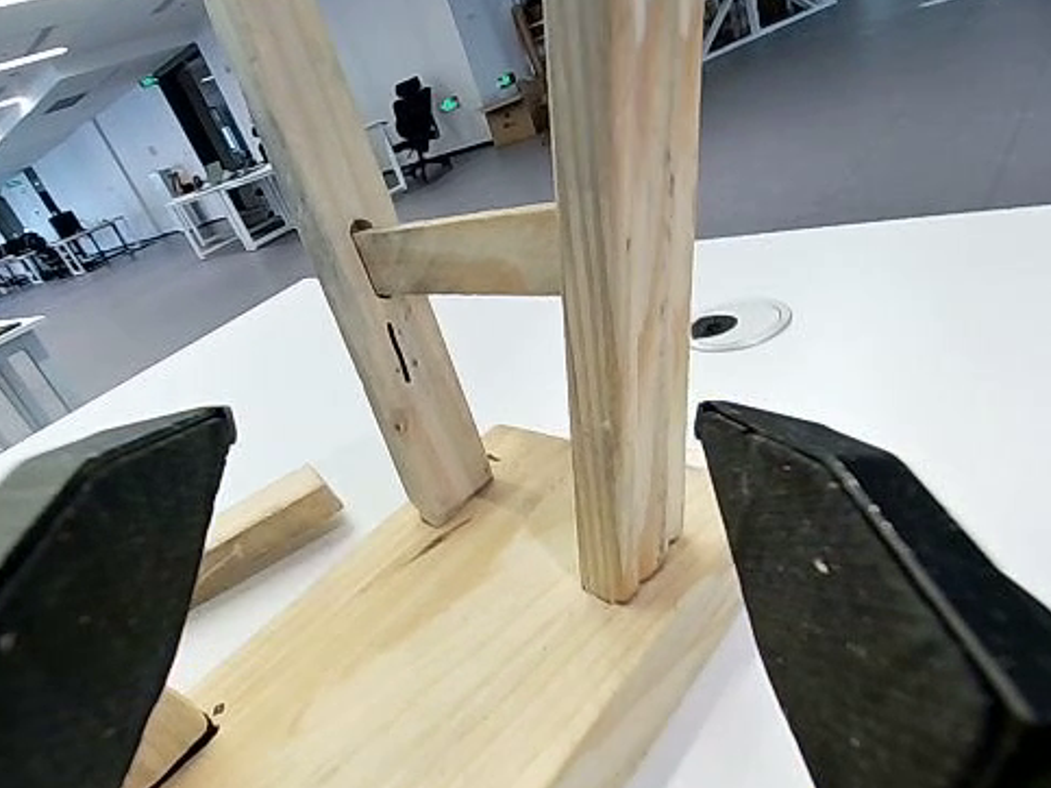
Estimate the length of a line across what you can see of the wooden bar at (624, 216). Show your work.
Physical size ≈ 3.0 cm
Opposite edges: (560, 216), (695, 216)
Size in pixels = 695 - 560 = 135 px
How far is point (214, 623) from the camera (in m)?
0.314
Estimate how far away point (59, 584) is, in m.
0.062
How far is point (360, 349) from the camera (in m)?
0.238
